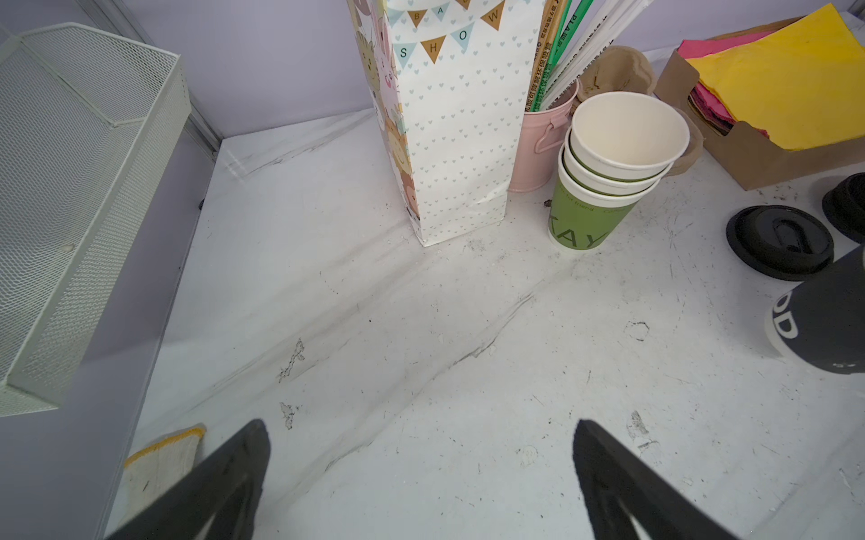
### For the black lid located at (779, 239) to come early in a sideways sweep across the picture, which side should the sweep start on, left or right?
Right.

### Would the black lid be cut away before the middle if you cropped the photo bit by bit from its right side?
Yes.

